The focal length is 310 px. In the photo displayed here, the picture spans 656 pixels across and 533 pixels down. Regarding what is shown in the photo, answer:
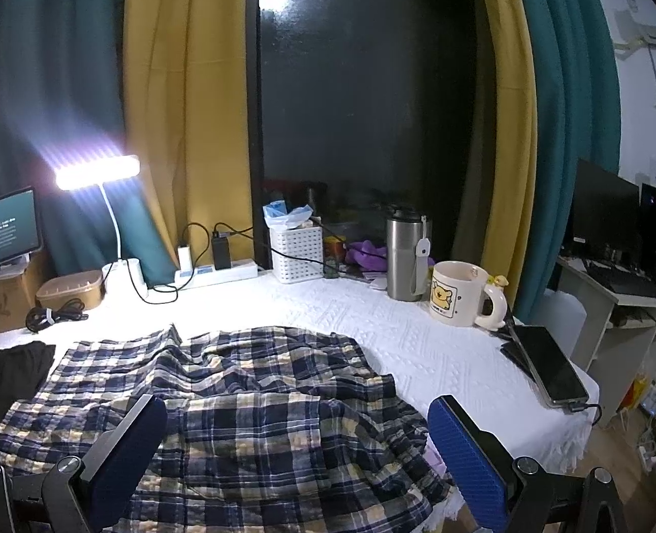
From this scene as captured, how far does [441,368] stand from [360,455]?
0.680ft

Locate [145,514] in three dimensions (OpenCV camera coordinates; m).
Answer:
(-0.144, 0.195, 0.159)

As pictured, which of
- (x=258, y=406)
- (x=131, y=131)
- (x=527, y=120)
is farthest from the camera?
(x=527, y=120)

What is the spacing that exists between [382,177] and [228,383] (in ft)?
2.09

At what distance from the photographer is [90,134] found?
423 mm

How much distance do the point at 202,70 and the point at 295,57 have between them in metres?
0.23

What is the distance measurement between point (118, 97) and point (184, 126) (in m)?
0.17

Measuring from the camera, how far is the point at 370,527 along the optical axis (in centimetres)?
17.7

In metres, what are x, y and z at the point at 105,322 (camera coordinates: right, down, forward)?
(-0.426, 0.095, 0.487)

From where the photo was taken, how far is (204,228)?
675mm

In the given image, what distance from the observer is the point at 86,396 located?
0.959 feet

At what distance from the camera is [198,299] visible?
1.928 feet

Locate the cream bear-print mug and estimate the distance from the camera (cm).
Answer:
(458, 294), 46.4 cm

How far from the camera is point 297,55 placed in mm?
627

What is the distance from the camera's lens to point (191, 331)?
475 mm

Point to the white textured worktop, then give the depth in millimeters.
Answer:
(428, 347), 428 millimeters

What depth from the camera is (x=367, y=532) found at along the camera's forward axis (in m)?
0.17

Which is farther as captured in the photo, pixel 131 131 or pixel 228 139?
pixel 228 139

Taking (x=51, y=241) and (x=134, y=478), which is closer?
(x=134, y=478)
